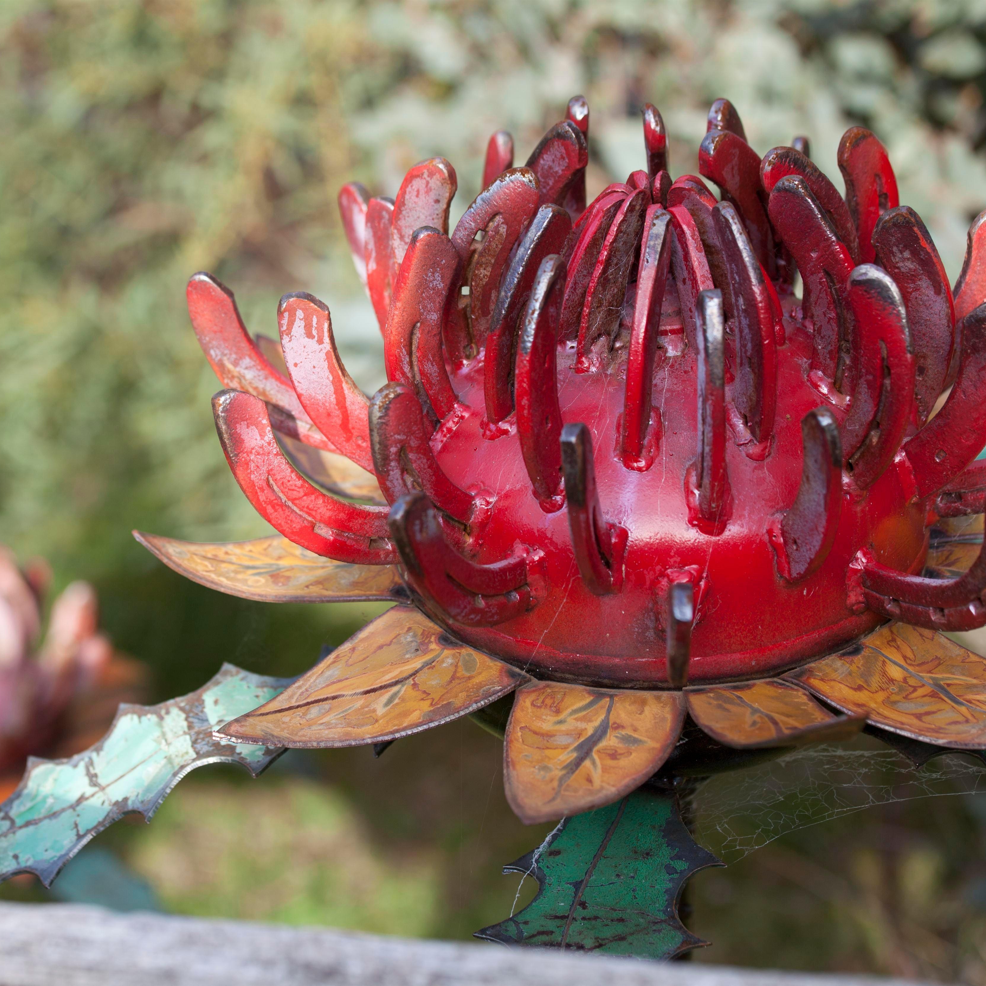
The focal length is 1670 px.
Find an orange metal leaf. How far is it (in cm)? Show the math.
Location: (380, 689)
Edges: (217, 734), (522, 671)
Size in pixels = √((522 - 217)² + (734 - 671)²) = 311 px
True size ≈ 7.8 cm
Depth = focal length × true size / size in pixels = 1670 × 7.8 / 311 = 41.9 cm
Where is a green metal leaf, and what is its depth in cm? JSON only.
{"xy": [111, 782], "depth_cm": 46.5}
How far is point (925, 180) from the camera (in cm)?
84.0
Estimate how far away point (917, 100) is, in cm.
88.2
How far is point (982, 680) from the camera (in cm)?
41.0
